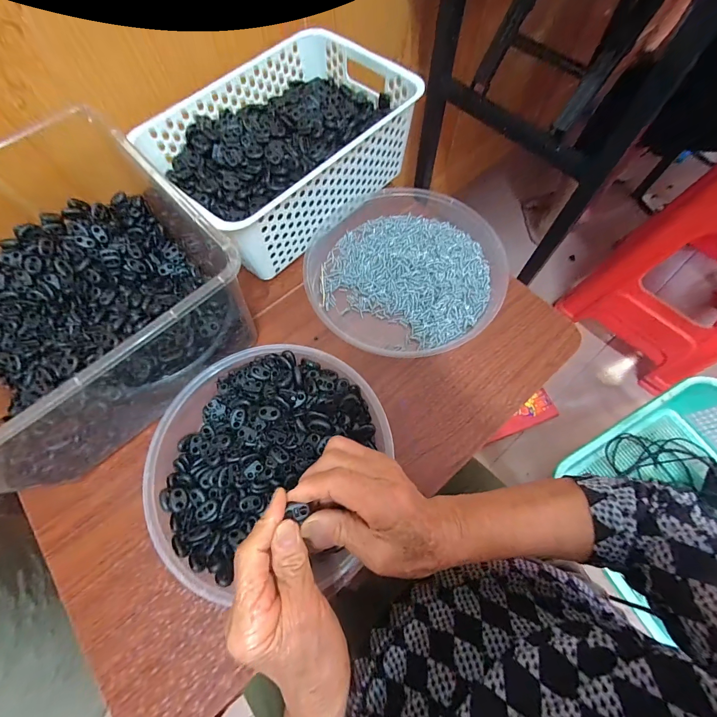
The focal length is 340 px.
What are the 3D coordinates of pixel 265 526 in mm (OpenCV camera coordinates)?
(-61, 110, 220)

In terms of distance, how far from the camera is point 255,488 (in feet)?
1.058

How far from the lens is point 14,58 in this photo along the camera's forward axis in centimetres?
33.9

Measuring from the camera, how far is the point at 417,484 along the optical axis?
1.085 feet

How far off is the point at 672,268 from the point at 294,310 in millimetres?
1427

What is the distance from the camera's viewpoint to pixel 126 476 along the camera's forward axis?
34.5 cm

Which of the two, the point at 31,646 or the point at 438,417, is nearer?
the point at 438,417

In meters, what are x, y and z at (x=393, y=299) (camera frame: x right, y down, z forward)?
(0.042, -0.071, 0.407)

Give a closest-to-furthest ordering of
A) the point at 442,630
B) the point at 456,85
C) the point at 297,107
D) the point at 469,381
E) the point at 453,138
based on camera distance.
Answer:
1. the point at 442,630
2. the point at 469,381
3. the point at 297,107
4. the point at 456,85
5. the point at 453,138

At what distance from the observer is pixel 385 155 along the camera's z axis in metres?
0.429

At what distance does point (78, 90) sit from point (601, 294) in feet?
3.666

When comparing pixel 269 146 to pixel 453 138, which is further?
pixel 453 138

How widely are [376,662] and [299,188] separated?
1.517ft

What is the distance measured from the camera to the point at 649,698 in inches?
7.15

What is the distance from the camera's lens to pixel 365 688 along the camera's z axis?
295 millimetres

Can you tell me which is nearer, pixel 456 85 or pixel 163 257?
pixel 163 257

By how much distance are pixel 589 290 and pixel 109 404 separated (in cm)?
109.5

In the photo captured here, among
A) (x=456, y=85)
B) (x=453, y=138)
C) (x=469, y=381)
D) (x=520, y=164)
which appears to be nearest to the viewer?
(x=469, y=381)

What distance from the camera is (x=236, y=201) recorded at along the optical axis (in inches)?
15.20

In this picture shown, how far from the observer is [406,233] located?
425 mm

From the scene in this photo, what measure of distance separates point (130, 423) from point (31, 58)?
0.390 metres

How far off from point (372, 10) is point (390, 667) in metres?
0.881

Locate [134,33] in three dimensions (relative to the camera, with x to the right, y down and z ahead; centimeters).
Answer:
(-26.0, -37.8, 39.1)
